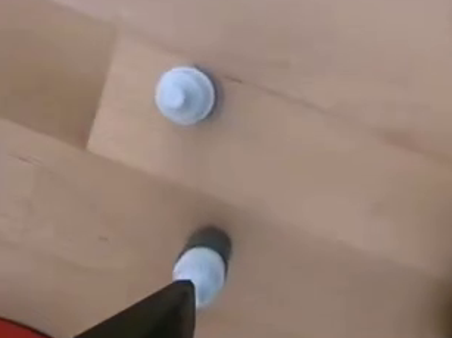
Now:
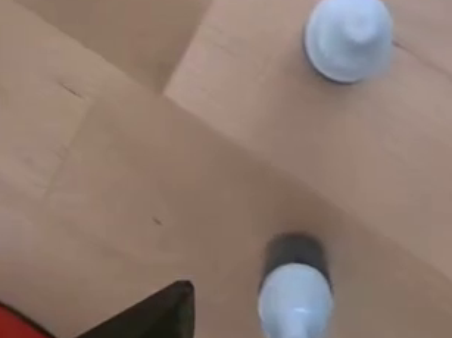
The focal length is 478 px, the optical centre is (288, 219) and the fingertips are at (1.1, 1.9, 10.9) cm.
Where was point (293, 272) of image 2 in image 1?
[195, 254]
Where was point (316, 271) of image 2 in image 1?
[211, 250]
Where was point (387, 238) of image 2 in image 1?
[270, 217]
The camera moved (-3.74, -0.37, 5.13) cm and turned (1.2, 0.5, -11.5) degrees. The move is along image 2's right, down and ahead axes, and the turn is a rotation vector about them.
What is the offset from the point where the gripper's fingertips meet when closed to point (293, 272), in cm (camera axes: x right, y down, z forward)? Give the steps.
Match in image 1: (195, 254)
Lens distortion: small
Without the rotation = (195, 254) rotated by (-1.2, -0.5, 11.5) degrees = (184, 244)
Parallax in x = 184 - 293 = -109 px
Pixels from centre = 184 - 288 = -104 px
Depth = (focal length * move right - pixels from centre * move ahead) / parallax = (478 * (-3.74) - (-104) * 5.13) / (-109) = (-1787.72 - (-533.52)) / (-109) = -1254.2 / (-109) = 11.5 cm
Right of the camera = (x - centre x) * depth / focal length = (293 - 288) * 11.5 / 478 = 0.1 cm
Down from the camera = (y - centre y) * depth / focal length = (272 - 219) * 11.5 / 478 = 1.3 cm
From the fingertips = (right, down, depth) - fingertips = (0.1, 1.3, 11.5) - (1.1, 1.9, 10.9) = (-1.0, -0.6, 0.6) cm
Is that point where the fingertips would close? maybe
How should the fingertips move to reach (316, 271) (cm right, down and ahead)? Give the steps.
Match in image 1: (211, 250)
Lens distortion: small
Without the rotation = (211, 250) rotated by (-1.2, -0.5, 11.5) degrees = (201, 244)
Parallax in x = 201 - 316 = -115 px
Pixels from centre = 201 - 288 = -87 px
Depth = (focal length * move right - pixels from centre * move ahead) / parallax = (478 * (-3.74) - (-87) * 5.13) / (-115) = (-1787.72 - (-446.31)) / (-115) = -1341.41 / (-115) = 11.7 cm
Right of the camera = (x - centre x) * depth / focal length = (316 - 288) * 11.7 / 478 = 0.7 cm
Down from the camera = (y - centre y) * depth / focal length = (271 - 219) * 11.7 / 478 = 1.3 cm
From the fingertips = (right, down, depth) - fingertips = (0.7, 1.3, 11.7) - (1.1, 1.9, 10.9) = (-0.4, -0.6, 0.8) cm
Is that point where the fingertips would close? maybe
